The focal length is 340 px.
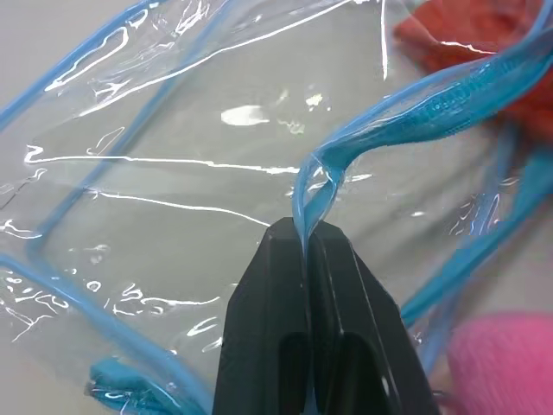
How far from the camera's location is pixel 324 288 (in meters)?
0.066

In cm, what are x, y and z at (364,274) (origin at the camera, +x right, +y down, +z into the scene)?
(1.8, 1.3, 7.0)

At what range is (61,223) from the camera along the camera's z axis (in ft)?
0.489

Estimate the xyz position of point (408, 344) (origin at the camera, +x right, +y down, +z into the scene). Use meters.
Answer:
(0.023, 0.024, 0.059)

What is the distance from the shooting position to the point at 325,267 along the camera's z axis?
0.229 feet

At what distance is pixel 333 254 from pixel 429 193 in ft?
0.212

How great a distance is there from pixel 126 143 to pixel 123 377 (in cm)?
10.7

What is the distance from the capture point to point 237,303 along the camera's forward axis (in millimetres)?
64

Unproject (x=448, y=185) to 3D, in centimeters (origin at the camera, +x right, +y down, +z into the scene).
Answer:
(6.1, -0.8, 12.0)

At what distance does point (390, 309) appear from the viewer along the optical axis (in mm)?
64

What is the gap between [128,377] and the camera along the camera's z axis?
96 millimetres

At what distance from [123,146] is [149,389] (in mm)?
112

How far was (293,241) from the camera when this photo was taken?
0.246 feet

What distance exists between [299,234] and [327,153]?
0.087 ft

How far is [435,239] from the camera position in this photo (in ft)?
0.370

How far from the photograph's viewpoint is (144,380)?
0.095m
